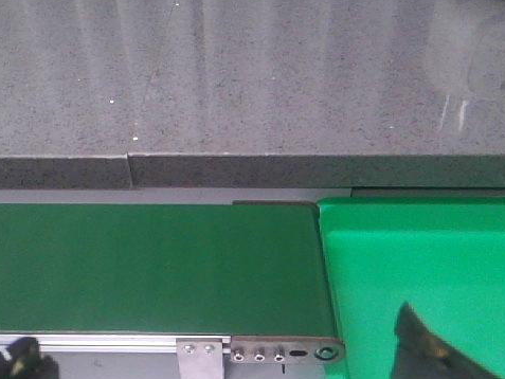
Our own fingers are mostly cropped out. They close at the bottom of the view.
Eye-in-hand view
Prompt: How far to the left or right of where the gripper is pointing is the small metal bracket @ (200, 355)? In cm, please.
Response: 1.2 centimetres left, approximately.

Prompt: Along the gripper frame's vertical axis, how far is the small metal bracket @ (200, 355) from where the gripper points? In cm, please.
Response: Move the gripper 15.1 centimetres down.

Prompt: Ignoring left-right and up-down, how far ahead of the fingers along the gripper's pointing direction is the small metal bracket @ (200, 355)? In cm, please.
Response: About 22.7 centimetres.

